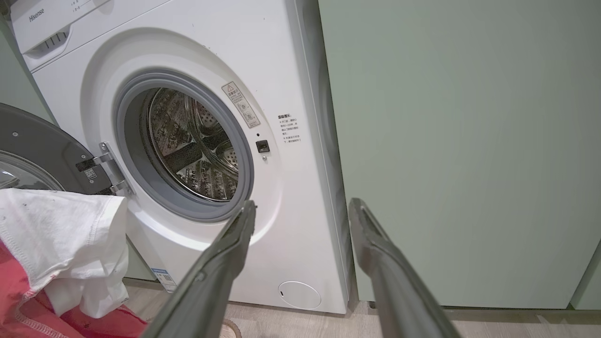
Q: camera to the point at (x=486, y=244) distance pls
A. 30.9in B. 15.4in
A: B
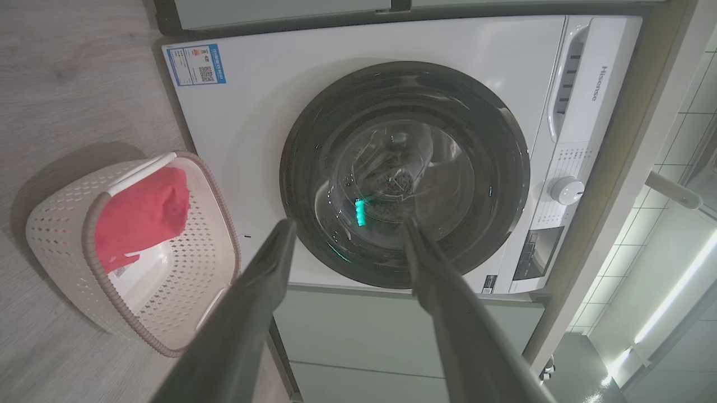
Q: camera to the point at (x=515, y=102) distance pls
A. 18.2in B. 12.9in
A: A
